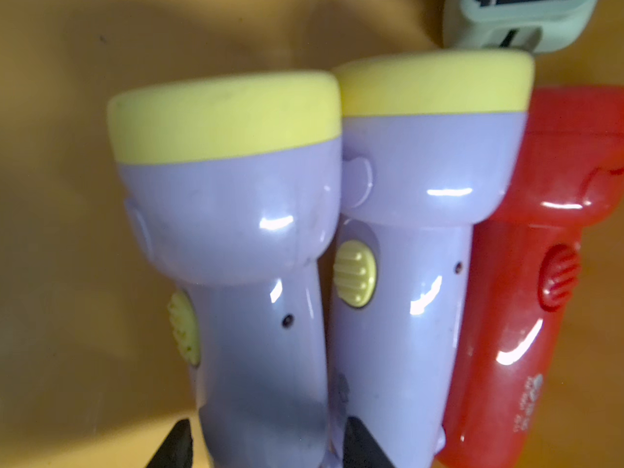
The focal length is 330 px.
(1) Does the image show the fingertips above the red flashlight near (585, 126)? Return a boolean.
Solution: false
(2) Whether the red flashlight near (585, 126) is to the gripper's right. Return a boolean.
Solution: true
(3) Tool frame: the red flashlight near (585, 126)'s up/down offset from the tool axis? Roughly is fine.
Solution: 7 centimeters up
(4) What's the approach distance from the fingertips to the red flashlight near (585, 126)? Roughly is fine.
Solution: 2 centimeters
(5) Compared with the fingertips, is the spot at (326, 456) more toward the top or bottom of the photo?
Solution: bottom
